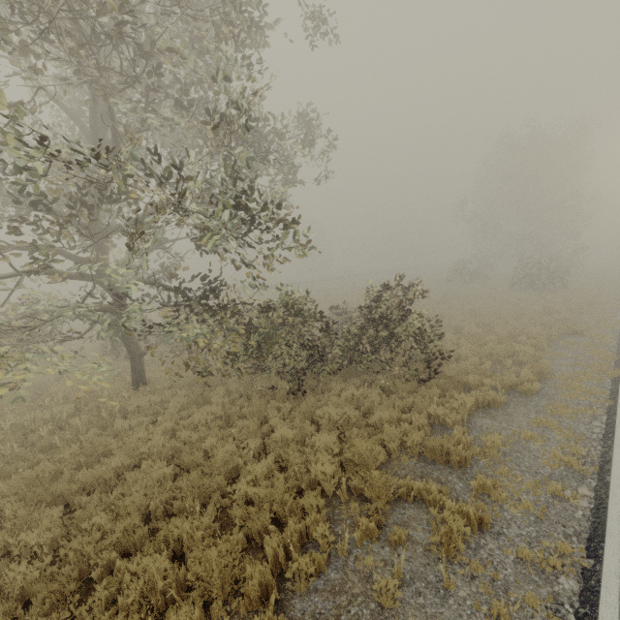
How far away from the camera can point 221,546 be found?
16.0 feet

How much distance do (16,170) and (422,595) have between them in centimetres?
853

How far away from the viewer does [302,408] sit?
29.3 ft

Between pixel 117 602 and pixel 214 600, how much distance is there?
1509mm

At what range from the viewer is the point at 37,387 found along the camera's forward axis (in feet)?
39.5

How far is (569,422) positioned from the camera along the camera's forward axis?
789cm

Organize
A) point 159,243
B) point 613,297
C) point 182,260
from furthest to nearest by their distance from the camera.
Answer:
point 613,297, point 182,260, point 159,243

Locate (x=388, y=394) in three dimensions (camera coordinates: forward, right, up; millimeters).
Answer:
(10531, 2682, -2880)

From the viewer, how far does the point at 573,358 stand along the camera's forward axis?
1206 cm

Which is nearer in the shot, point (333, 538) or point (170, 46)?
point (333, 538)

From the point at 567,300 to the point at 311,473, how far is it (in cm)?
2386

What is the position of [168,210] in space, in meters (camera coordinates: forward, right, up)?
(4.19, -1.92, 1.34)

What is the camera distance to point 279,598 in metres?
4.29

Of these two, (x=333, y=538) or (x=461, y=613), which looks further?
(x=333, y=538)

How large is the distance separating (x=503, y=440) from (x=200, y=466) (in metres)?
7.00

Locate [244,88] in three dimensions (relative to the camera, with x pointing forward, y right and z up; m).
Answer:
(5.91, -1.25, 4.22)

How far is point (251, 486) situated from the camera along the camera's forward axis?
639 centimetres

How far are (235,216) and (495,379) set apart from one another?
10.6 m

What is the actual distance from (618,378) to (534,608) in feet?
30.5

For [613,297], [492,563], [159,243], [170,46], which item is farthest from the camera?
[613,297]
